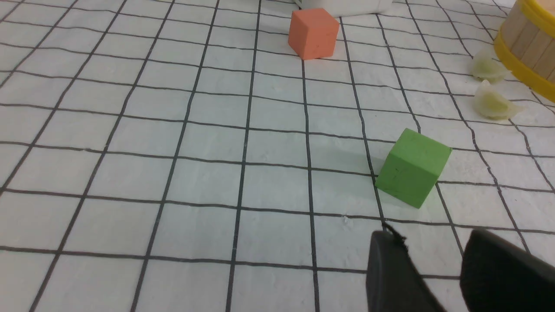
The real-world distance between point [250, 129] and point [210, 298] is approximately 0.14 m.
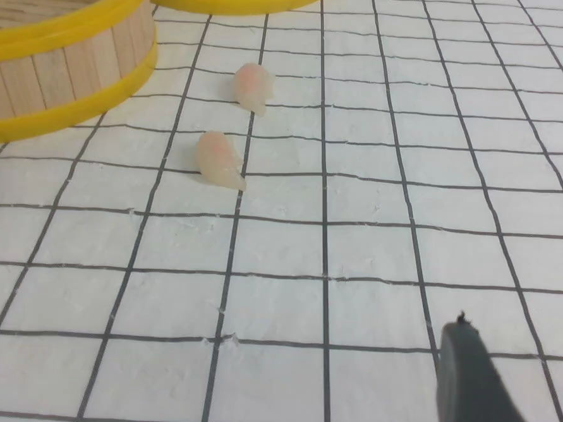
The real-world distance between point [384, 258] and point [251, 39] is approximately 0.25 m.
